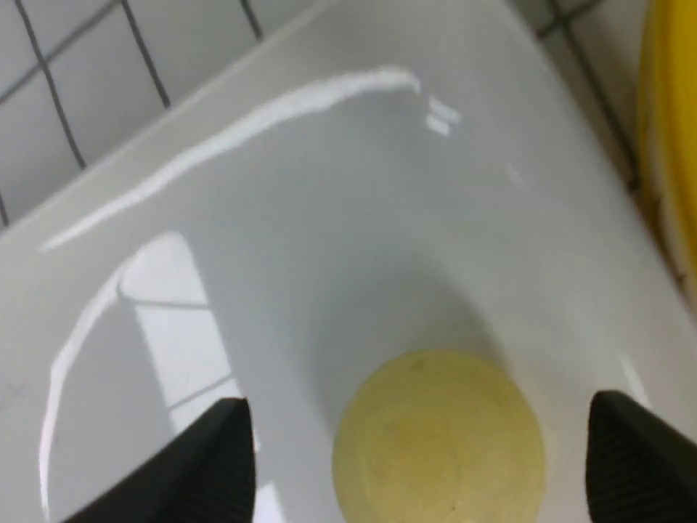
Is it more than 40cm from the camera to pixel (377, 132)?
no

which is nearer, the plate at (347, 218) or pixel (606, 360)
pixel (606, 360)

